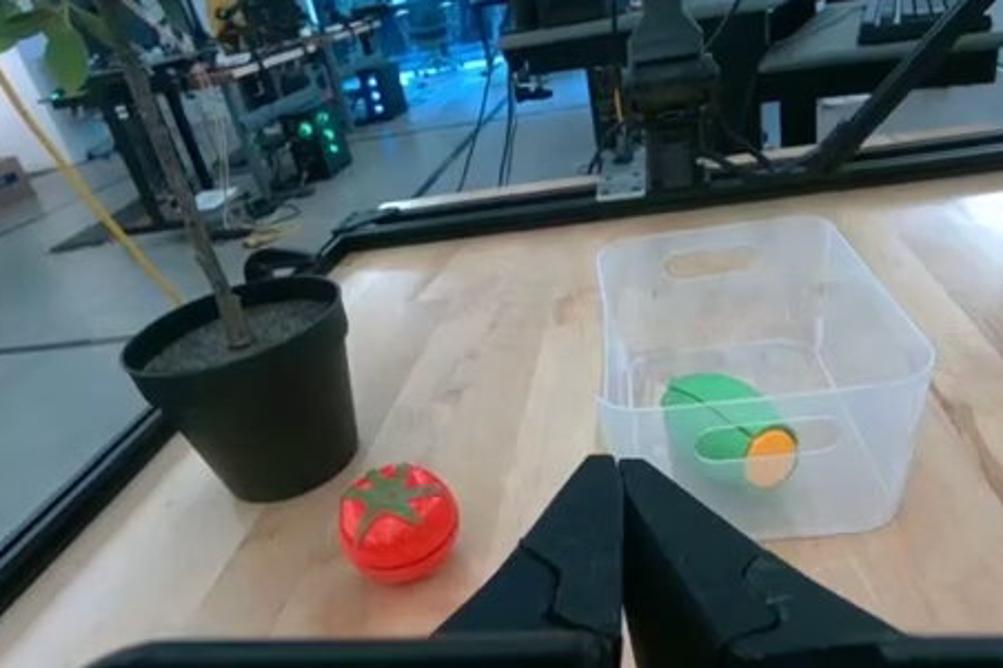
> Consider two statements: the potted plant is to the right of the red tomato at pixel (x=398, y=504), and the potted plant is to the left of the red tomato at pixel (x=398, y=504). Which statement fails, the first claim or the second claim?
the first claim
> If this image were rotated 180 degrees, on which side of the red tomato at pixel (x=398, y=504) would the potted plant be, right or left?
right
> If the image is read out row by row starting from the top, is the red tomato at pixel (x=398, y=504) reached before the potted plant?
no
